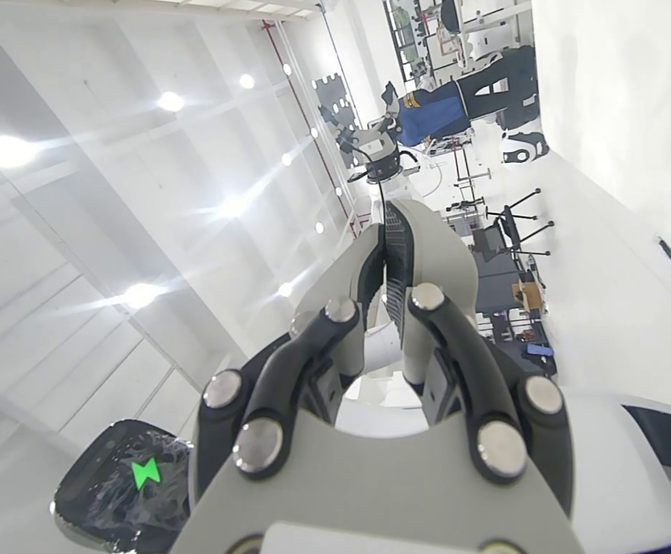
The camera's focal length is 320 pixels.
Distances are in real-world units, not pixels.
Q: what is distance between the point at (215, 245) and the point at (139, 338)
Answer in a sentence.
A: The direct distance between the point at (215, 245) and the point at (139, 338) works out to 164.6 cm.
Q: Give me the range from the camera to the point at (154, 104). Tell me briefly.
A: The depth of the point at (154, 104) is 526.5 cm.
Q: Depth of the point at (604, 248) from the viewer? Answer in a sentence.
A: Seen from the camera, the point at (604, 248) lies at a depth of 195.3 cm.
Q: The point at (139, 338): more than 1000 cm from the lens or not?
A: No.
